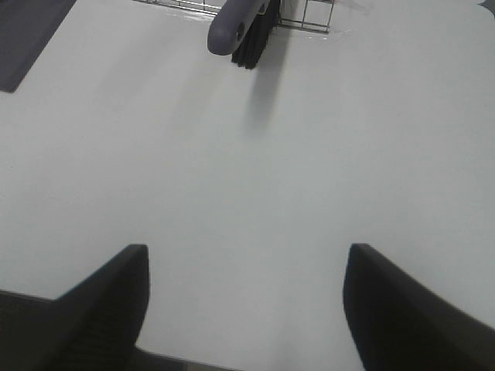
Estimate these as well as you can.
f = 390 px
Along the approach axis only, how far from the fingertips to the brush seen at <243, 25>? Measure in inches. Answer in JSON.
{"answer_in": 10.7}
